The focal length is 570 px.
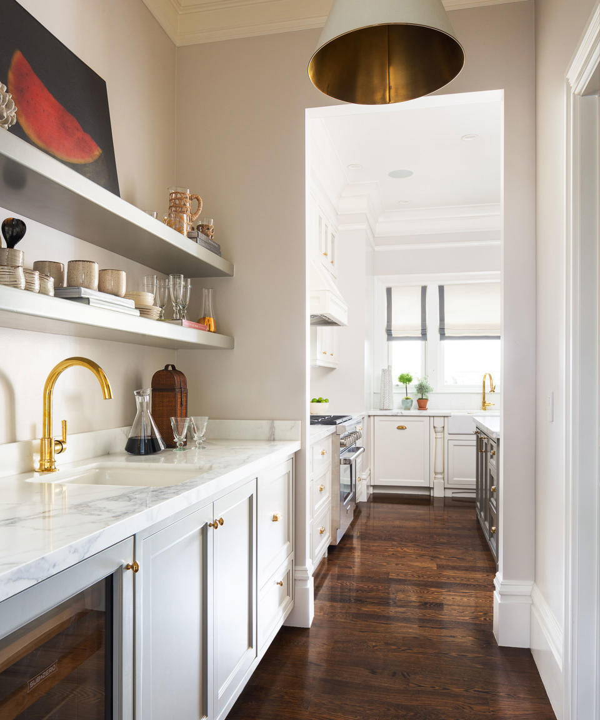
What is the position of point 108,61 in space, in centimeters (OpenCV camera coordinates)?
(-78, -122, 231)

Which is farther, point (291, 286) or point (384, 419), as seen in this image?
point (384, 419)

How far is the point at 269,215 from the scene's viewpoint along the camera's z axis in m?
2.79

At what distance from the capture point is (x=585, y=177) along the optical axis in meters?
1.85

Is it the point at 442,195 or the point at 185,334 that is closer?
the point at 185,334

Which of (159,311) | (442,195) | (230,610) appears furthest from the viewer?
(442,195)

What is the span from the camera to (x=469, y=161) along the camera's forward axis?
478cm

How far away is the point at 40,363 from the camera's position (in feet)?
6.15

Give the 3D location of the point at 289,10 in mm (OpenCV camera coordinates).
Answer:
(-53, -1686, 2736)

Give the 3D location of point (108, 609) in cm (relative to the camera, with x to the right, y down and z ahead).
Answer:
(-39, 51, 115)

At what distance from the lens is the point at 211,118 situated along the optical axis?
286 centimetres

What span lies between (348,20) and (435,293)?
5.36 meters

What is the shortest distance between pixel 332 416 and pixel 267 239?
2160 millimetres

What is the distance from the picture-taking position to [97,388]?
7.27 ft

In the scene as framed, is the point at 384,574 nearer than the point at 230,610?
No

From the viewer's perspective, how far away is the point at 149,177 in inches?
104

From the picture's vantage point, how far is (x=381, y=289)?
6.65 m

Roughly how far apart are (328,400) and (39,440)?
3.79 meters

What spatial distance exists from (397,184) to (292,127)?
2816 millimetres

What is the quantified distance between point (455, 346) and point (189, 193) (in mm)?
4638

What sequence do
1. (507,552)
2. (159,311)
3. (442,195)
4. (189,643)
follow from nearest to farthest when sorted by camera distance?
(189,643) < (159,311) < (507,552) < (442,195)

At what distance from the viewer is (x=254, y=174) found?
2.81m

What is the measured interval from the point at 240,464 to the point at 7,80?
138cm
